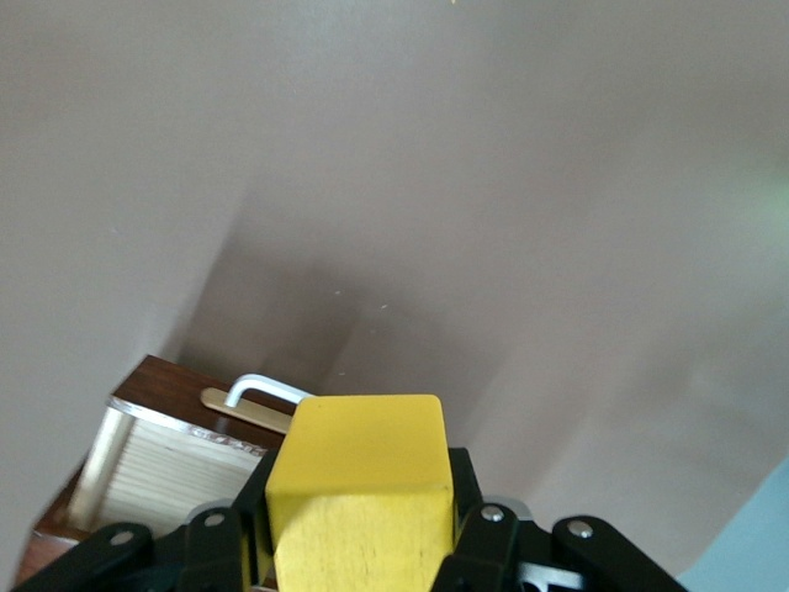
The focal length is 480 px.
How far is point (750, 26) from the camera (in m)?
0.487
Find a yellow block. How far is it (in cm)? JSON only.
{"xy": [360, 481], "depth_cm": 12.6}
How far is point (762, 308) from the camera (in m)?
0.605
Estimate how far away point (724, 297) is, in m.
0.593
